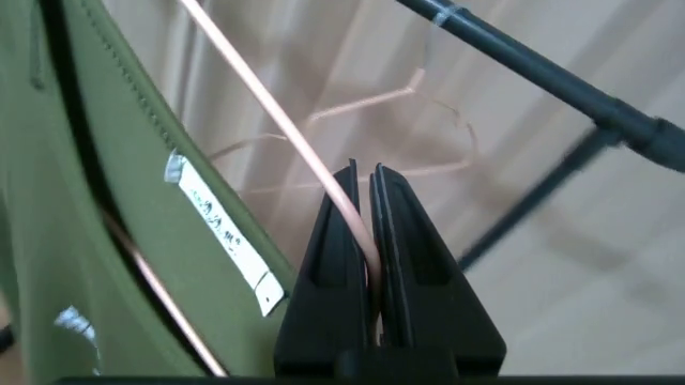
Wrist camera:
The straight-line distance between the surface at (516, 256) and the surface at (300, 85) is 53.9 cm.
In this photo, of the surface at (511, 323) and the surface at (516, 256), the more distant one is the surface at (511, 323).
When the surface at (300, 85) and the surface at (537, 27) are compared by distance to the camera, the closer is the surface at (537, 27).
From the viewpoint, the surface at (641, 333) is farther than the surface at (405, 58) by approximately 17.5 cm.
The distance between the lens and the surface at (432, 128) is 58.7 cm.
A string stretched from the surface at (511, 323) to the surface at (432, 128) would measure 55.1 cm.
